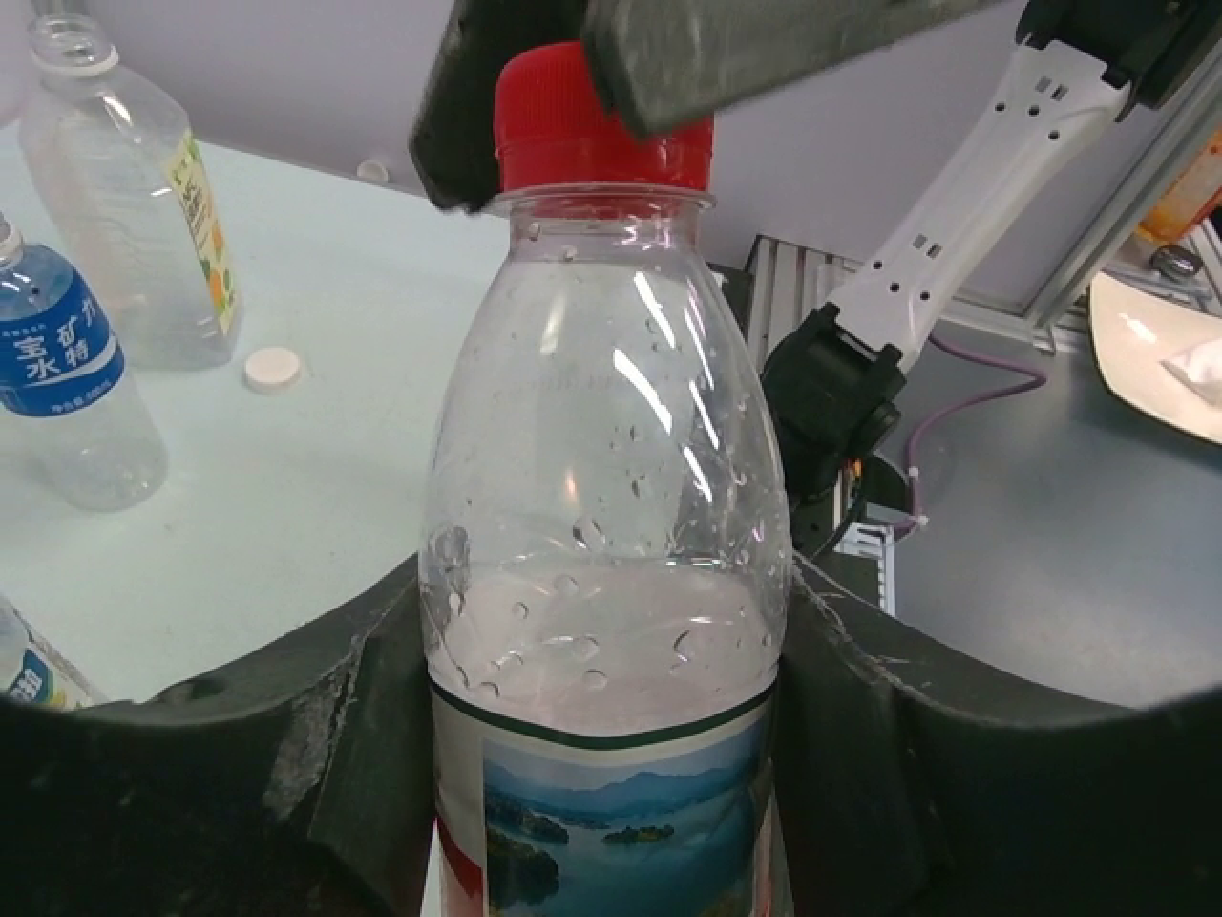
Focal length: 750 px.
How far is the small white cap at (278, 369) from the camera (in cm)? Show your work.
Actual size ≈ 4.0 cm
Opposite edges: (245, 369), (300, 369)
Size in pixels = 300 - 245 = 55 px
Distance = focal length · actual size / size in pixels = 750 · 4.0 / 55 = 54.5 cm
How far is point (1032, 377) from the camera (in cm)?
71.7
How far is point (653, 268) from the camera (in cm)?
10.5
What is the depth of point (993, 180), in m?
0.425
